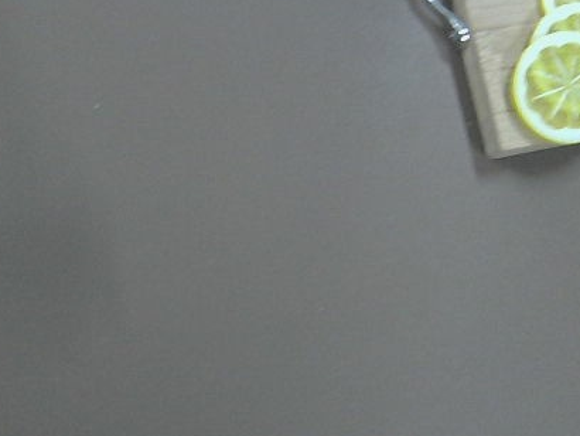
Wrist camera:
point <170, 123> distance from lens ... 32.8cm.
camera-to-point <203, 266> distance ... 32.0cm.
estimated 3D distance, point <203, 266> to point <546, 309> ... 18.0cm.
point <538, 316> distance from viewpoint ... 34.0cm.
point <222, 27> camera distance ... 34.0cm.
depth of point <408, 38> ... 35.3cm.
